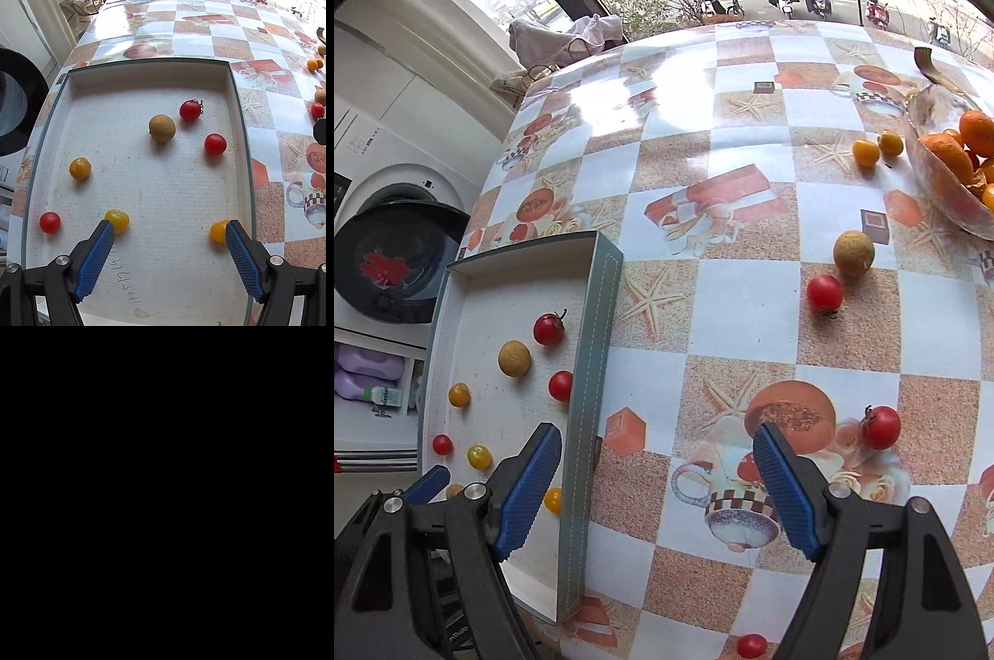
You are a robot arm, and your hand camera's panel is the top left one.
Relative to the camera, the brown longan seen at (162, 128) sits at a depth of 17.5 centimetres.
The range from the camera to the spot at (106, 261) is 15.4 centimetres.
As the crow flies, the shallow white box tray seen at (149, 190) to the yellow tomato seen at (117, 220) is 4.4 centimetres.
